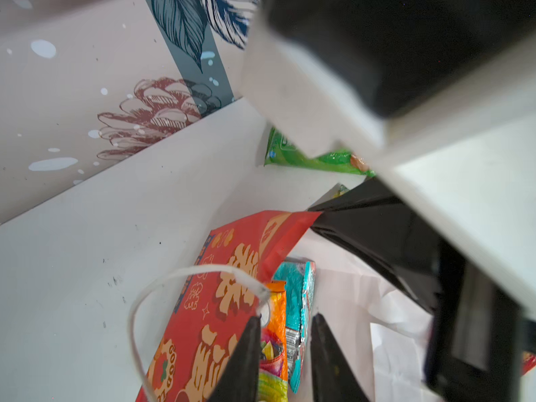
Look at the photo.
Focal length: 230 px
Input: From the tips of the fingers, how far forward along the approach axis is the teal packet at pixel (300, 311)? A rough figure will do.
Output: About 13 centimetres
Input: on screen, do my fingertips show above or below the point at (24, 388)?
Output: Above
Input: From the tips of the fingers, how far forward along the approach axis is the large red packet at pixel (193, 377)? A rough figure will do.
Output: About 5 centimetres
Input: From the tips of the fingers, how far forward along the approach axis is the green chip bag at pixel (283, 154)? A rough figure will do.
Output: About 36 centimetres
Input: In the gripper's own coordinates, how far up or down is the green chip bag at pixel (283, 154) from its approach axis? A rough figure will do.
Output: 4 centimetres down
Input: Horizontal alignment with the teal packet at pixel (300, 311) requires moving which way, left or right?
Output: Right
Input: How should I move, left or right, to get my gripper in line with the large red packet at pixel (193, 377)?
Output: Left
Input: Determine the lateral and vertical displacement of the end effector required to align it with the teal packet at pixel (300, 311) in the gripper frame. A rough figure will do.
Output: 2 centimetres to the right, 16 centimetres down
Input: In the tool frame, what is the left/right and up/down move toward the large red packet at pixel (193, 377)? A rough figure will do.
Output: 8 centimetres to the left, 14 centimetres down
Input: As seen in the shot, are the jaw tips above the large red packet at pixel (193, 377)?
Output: Yes
